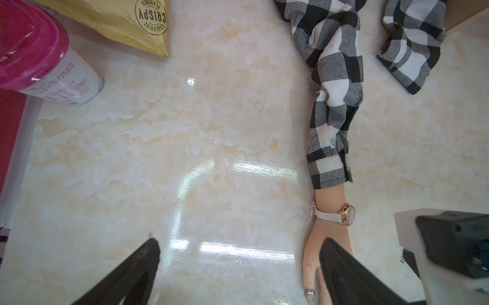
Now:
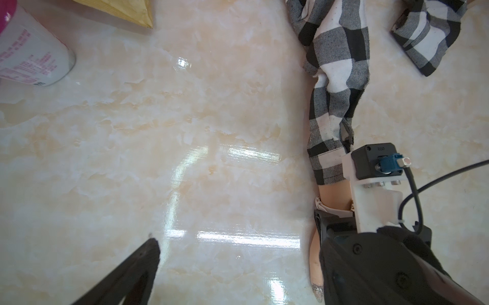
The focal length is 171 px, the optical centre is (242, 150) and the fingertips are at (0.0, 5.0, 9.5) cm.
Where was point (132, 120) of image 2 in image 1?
[147, 133]
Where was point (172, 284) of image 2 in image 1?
[176, 285]
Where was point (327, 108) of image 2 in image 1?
[326, 119]
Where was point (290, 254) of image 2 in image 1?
[288, 260]
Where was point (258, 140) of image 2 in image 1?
[258, 152]
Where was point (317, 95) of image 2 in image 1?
[318, 108]
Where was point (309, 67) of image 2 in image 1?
[314, 84]
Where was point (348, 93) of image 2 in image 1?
[345, 107]
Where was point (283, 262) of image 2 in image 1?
[282, 267]
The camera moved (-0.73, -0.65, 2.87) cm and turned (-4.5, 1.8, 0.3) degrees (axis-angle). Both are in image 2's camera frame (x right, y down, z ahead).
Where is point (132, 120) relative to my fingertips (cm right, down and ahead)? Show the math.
Match in image 1: (147, 133)
Lens distortion: small
With the camera's turn undone = (147, 133) rotated by (4.5, -1.8, -0.3) degrees = (139, 119)
Disparity in x = 139 - 132 = 7 px, too small to triangulate
Depth by eye ≈ 23.8 cm
Right of the camera ≈ -15.3 cm
Down from the camera ≈ -4.0 cm
From the fingertips = (right, down, depth) - fingertips = (-15.3, -4.0, 23.8) - (0.0, 5.0, 9.5) = (-15.3, -9.0, 14.3) cm
Is that point where the fingertips would close? no
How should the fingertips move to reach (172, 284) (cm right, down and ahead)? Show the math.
Match in image 1: (176, 285)
Lens distortion: small
With the camera's turn undone = (176, 285) rotated by (4.5, -1.8, -0.3) degrees = (174, 266)
Disparity in y = 266 - 284 = -18 px
Pixels from centre = 266 - 150 = 116 px
Depth = (focal length × move down - pixels from centre × move ahead) / disparity = (171 × (-0.65) - 116 × 2.87) / (-18) = (-111.15 - 332.92) / (-18) = -444.07 / (-18) = 24.7 cm
Right of the camera ≈ -10.2 cm
Down from the camera ≈ 18.2 cm
From the fingertips = (right, down, depth) - fingertips = (-10.2, 18.2, 24.7) - (0.0, 5.0, 9.5) = (-10.2, 13.2, 15.2) cm
Is that point where the fingertips would close? no
